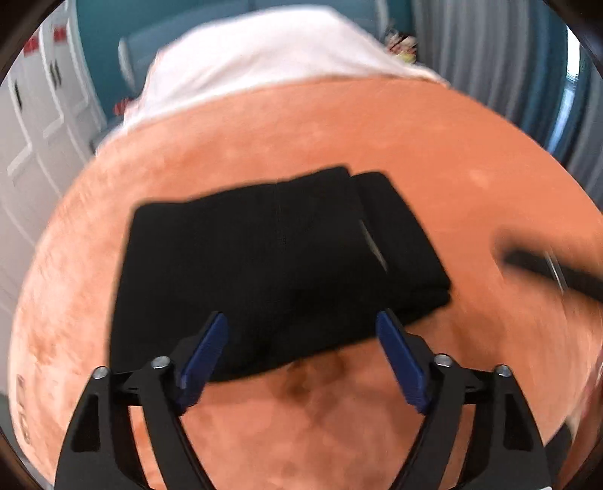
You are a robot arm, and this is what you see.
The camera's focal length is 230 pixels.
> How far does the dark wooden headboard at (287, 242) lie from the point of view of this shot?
Dark wooden headboard not visible
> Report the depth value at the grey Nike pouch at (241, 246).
Not visible
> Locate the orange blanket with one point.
(414, 143)
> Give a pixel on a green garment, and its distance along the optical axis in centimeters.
Not in this picture
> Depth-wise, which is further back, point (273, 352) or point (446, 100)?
Point (446, 100)
